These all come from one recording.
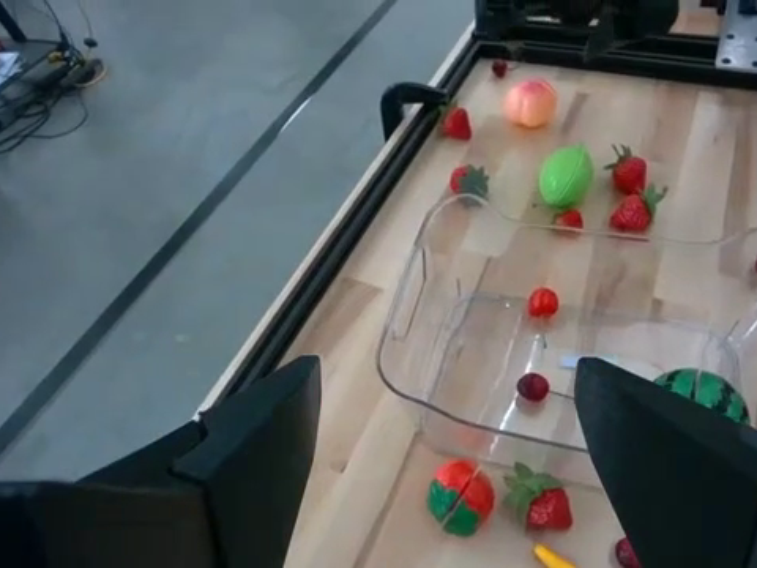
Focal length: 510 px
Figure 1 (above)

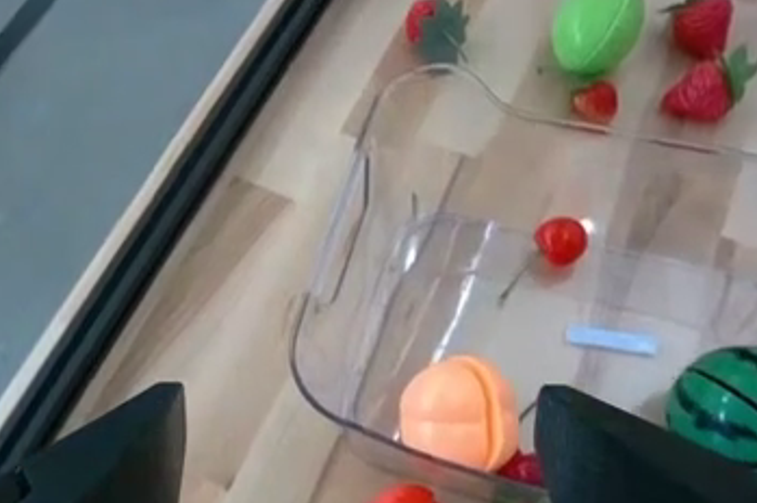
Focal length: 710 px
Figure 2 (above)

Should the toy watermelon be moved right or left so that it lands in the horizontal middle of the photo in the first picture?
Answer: Left.
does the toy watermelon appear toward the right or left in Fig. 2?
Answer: Right.
